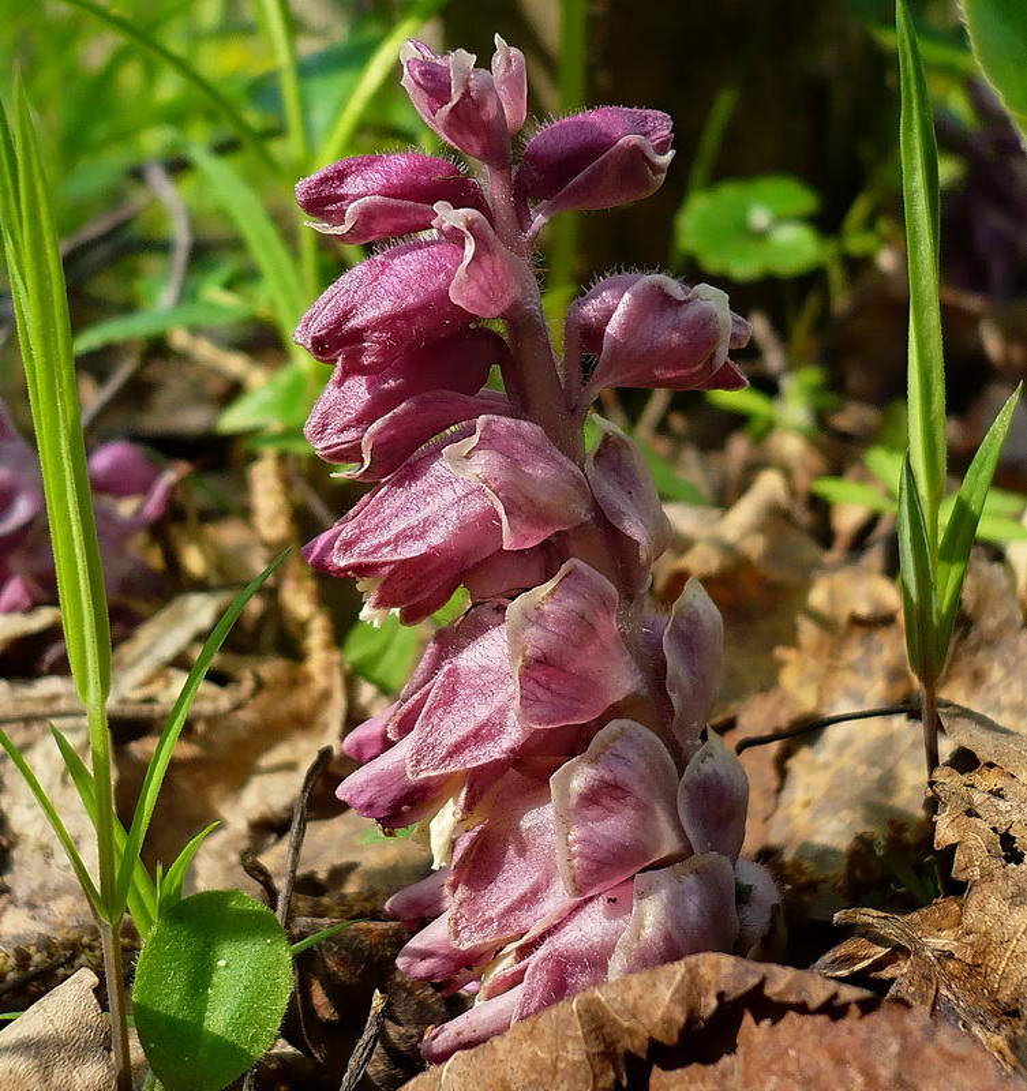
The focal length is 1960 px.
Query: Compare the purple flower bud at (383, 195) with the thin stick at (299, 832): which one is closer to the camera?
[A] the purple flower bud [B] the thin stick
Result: [A]
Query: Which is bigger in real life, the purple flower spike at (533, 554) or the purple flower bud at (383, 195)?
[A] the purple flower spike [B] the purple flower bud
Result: [A]
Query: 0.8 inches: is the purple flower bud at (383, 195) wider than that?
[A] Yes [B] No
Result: [B]
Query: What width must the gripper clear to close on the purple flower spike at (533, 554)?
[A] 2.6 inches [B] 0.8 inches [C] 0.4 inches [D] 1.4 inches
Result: [D]
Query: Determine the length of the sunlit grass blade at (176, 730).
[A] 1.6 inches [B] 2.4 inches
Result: [A]
